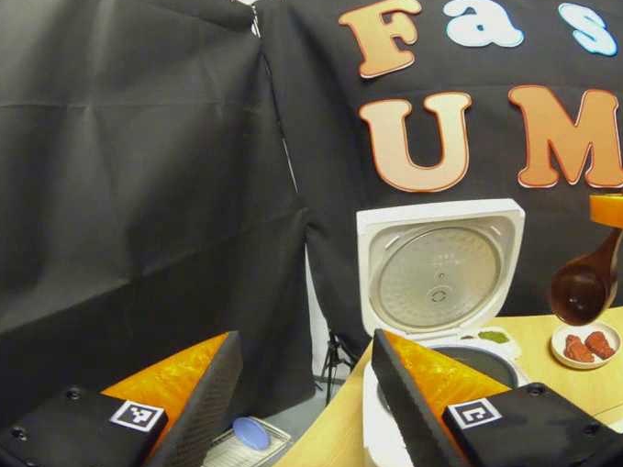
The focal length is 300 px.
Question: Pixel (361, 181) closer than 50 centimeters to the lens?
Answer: no

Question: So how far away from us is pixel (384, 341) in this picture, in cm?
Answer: about 13.1 centimeters

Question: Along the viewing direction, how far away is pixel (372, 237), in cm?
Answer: about 36.1 centimeters

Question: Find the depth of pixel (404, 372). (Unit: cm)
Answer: about 10.1 centimeters

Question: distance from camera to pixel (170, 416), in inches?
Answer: about 2.7 inches

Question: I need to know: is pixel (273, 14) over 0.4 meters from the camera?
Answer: yes

